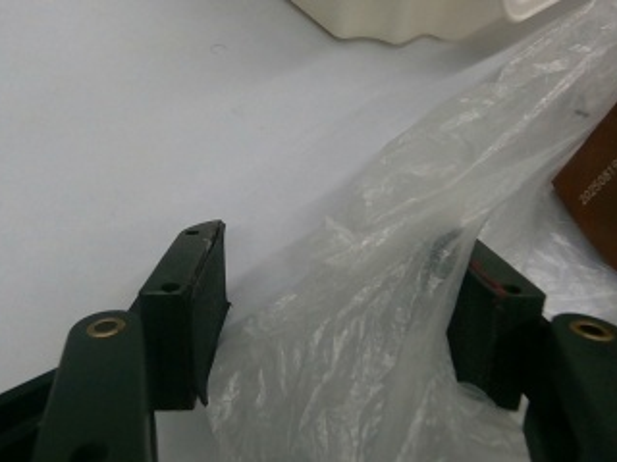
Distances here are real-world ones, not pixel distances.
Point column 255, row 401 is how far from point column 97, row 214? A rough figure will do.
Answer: 8 centimetres.
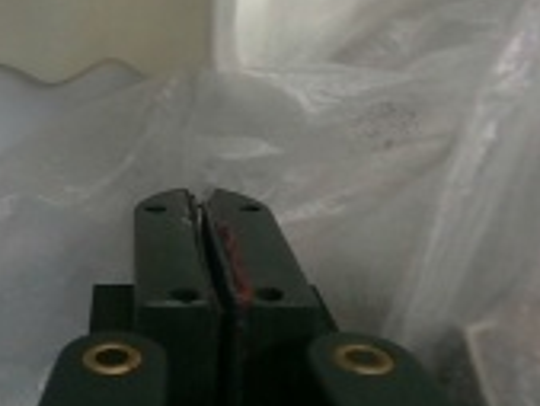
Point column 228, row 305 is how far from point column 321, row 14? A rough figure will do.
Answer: 9 centimetres.
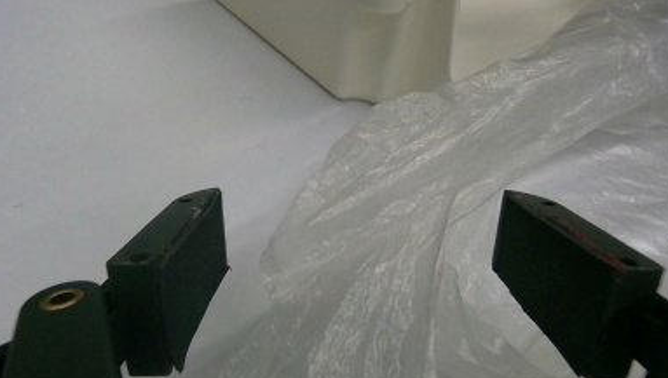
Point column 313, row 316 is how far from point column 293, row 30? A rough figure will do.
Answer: 15 centimetres.
